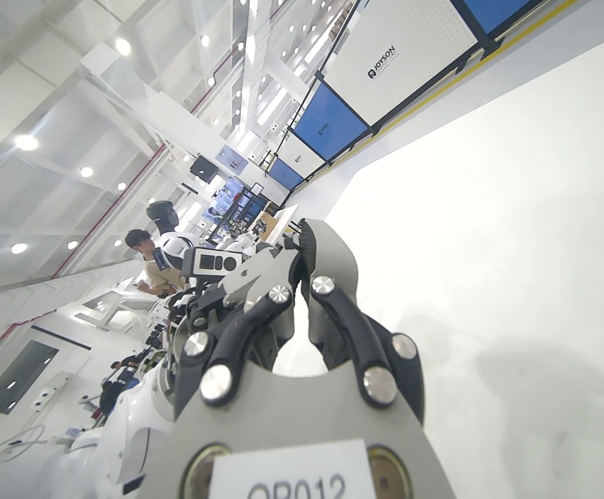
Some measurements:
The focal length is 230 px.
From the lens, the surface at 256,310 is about 3.2 in away.
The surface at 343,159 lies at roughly 128.6 in from the camera.
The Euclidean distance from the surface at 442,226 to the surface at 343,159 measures 127.9 in.
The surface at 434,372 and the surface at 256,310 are 7.6 in apart.
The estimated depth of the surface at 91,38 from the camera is 109.8 in.
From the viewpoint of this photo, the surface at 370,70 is 88.2 in away.
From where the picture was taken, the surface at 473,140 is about 12.6 in away.
